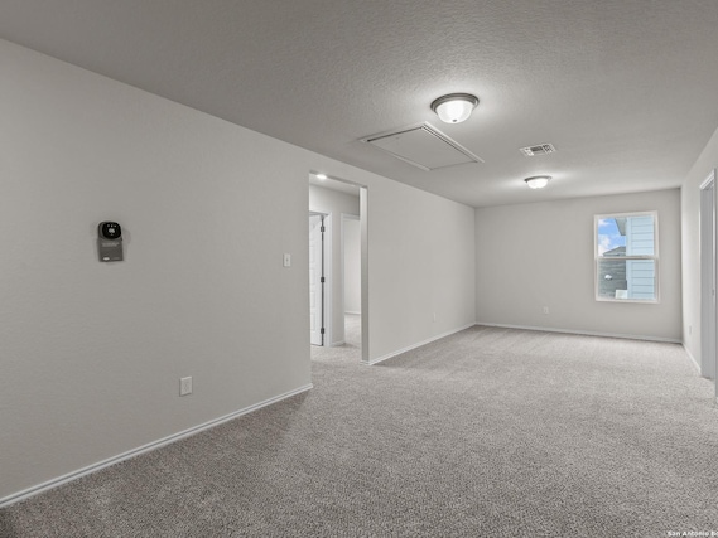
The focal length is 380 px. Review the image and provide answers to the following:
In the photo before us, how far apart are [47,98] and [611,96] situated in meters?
3.58

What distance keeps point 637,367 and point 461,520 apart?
3883mm

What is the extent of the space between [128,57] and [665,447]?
164 inches

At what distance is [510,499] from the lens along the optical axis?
6.56 ft

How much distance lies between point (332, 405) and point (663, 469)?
239cm

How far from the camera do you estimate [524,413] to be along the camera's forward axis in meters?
3.15

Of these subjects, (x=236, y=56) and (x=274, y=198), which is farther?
(x=274, y=198)

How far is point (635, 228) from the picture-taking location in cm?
618

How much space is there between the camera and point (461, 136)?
11.5ft

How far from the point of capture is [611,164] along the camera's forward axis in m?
4.41

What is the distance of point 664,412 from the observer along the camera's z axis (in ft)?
10.2

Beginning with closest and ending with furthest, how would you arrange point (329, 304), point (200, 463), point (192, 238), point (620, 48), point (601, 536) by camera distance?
point (601, 536) < point (620, 48) < point (200, 463) < point (192, 238) < point (329, 304)

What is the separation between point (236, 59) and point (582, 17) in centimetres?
184

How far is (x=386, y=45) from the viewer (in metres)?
2.08

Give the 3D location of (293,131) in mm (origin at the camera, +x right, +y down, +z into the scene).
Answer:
(-570, -1207, 3396)

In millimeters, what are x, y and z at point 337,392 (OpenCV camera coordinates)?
(-204, 1216, 3788)

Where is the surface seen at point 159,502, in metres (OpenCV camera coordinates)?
(-1.05, 1.24, 2.08)

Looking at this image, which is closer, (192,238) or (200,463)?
(200,463)

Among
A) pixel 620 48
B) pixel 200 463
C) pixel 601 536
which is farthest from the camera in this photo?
pixel 200 463

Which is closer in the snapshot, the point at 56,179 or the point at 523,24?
the point at 523,24

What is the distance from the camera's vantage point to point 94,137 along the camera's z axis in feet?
7.99

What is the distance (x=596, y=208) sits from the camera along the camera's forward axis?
647cm

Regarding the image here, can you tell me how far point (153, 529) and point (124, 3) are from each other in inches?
96.6
